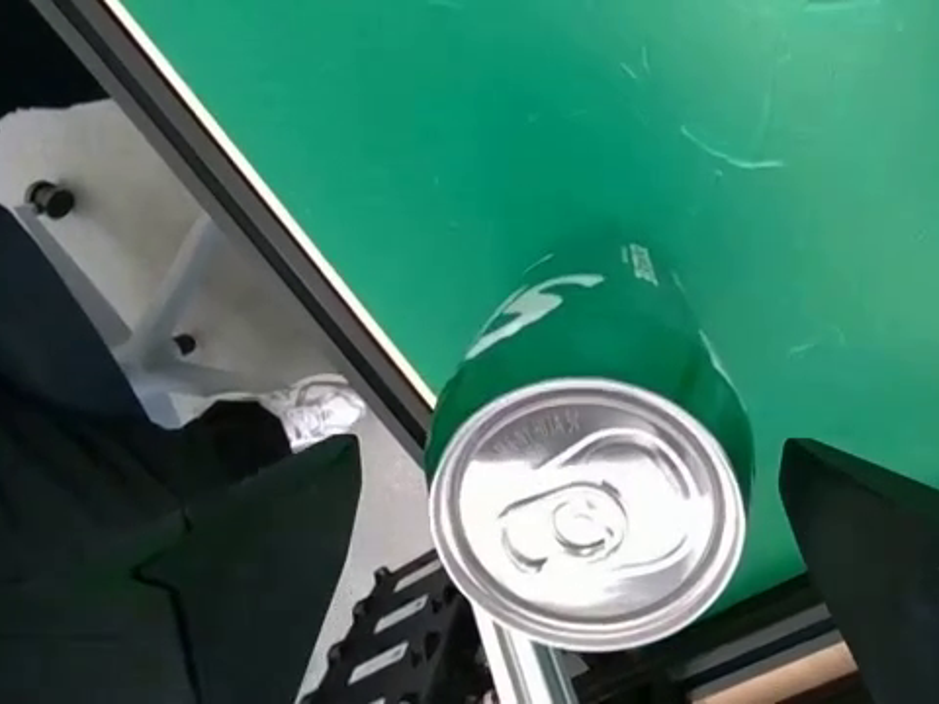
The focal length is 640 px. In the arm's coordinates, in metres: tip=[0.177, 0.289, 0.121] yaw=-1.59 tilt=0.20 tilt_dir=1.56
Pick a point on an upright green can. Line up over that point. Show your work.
Upright green can: pixel (597, 440)
Going straight down, the gripper lands at: (576, 463)
Error right in the image ~ 0.004 m
Error up in the image ~ 0.006 m
Image right, in the arm's axes = (cos(yaw), sin(yaw)) = (cos(-1.59), sin(-1.59)) = (-0.019, -1.000)
Image up, in the arm's axes = (-sin(yaw), cos(yaw)) = (1.000, -0.019)
Move = error right * image right + error up * image up = 0.004 * (-0.019, -1.000) + 0.006 * (1.000, -0.019) = (0.006, -0.004) m
Target = tip + move = (0.177, 0.289) + (0.006, -0.004) = (0.183, 0.285) m
Distance to move = sqrt(0.006**2 + (-0.004)**2) = 0.007 m
Lined up to begin with (within 0.02 m)? 0.007 < 0.02, so yes
